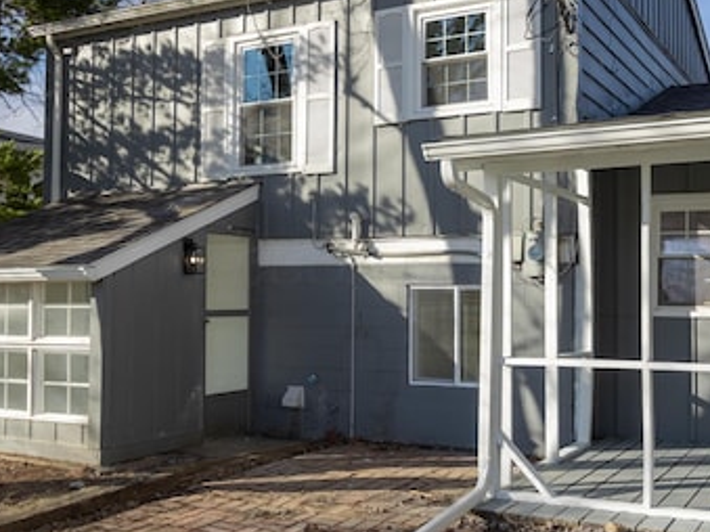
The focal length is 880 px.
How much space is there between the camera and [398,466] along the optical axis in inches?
293

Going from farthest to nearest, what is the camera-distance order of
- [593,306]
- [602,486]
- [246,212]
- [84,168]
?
[84,168], [246,212], [593,306], [602,486]

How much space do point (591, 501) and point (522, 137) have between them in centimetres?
239

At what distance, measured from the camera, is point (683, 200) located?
7726 mm

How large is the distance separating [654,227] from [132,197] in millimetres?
5671

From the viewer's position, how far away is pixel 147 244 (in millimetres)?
7858

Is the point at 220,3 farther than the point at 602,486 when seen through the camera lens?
Yes

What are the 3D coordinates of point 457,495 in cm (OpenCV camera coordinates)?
(74, 165, 630)

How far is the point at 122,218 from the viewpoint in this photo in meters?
8.92

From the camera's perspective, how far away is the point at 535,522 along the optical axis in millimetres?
5504

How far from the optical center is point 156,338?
803 centimetres

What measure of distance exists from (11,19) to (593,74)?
9645mm

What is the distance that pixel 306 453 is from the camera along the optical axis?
820cm

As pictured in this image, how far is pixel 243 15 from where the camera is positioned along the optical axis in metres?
9.52

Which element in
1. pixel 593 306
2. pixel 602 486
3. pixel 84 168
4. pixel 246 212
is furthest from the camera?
pixel 84 168

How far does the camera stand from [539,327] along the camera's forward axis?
25.4 ft

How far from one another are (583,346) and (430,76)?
297cm

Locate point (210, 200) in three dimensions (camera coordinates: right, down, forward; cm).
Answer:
(-144, -66, 881)

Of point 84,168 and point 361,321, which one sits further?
point 84,168

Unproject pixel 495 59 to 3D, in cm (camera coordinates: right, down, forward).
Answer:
(127, -187, 795)

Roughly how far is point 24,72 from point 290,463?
9.14 m

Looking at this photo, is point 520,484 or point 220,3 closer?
point 520,484

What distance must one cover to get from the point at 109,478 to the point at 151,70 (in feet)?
16.7
